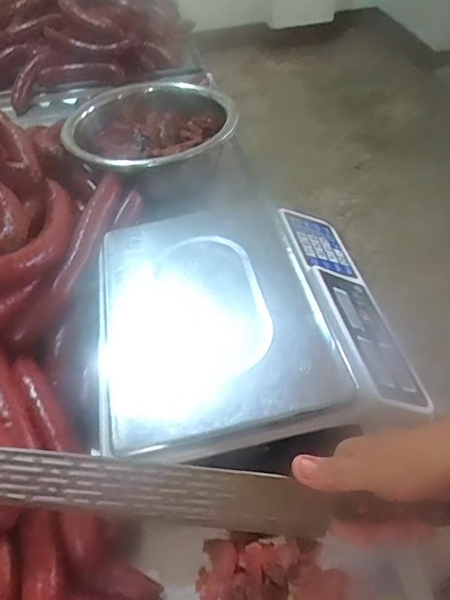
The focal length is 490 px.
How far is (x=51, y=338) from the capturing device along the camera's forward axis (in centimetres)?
55.5

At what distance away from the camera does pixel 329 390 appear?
0.448 metres

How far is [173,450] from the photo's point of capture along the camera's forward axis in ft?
1.416

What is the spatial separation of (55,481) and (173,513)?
0.074 m

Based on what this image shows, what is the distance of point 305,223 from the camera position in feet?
2.277

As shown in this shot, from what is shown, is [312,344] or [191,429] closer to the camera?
[191,429]

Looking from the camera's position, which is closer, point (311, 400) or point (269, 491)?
point (269, 491)

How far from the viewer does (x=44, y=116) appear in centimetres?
116.9

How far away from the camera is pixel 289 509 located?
12.52 inches

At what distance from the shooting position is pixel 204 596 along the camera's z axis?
0.424m

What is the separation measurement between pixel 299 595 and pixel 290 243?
1.243 ft

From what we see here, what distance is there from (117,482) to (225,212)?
42.4cm

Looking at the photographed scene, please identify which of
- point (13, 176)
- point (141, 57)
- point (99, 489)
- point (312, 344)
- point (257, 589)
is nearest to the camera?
point (99, 489)

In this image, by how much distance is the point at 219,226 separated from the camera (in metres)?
0.628

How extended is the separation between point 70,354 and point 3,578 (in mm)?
224

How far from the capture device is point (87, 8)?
1125 millimetres

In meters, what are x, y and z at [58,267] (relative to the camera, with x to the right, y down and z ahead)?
(-0.204, -0.040, 0.606)

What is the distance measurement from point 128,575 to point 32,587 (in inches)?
3.08

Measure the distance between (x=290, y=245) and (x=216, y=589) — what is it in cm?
37.7

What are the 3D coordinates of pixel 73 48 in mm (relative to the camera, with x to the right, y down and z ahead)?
(-374, -620, 1212)

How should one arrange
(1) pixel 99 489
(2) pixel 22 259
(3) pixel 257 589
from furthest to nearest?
(2) pixel 22 259 > (3) pixel 257 589 > (1) pixel 99 489

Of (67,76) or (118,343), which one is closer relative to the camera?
(118,343)

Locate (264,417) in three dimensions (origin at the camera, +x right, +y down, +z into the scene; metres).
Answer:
(0.035, 0.104, 0.437)
